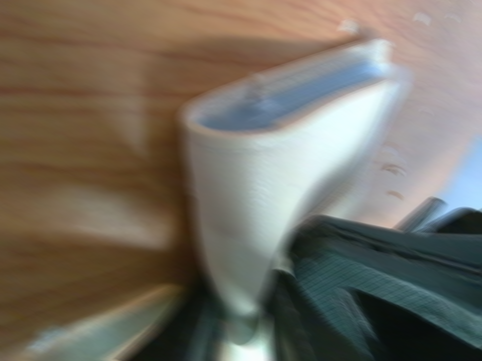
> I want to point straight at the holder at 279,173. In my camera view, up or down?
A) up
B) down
A
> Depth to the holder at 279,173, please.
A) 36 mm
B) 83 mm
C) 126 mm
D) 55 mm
D
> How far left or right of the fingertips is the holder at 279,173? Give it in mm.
right: 6 mm
